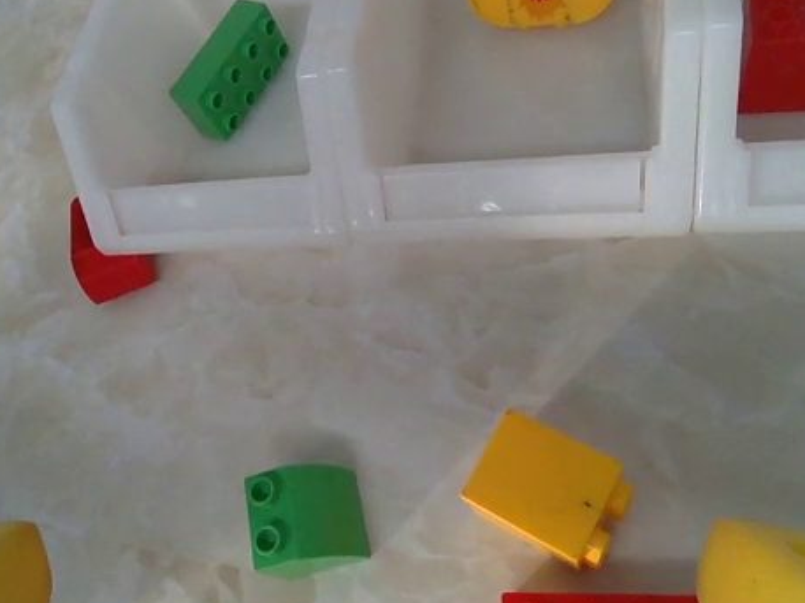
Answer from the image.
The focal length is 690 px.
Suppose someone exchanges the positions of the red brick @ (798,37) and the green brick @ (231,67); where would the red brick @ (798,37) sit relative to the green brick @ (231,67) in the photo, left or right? left
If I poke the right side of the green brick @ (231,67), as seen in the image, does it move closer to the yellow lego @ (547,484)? no
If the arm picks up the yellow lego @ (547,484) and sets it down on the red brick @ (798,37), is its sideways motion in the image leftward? no
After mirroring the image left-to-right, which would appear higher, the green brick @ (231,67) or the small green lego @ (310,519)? the green brick
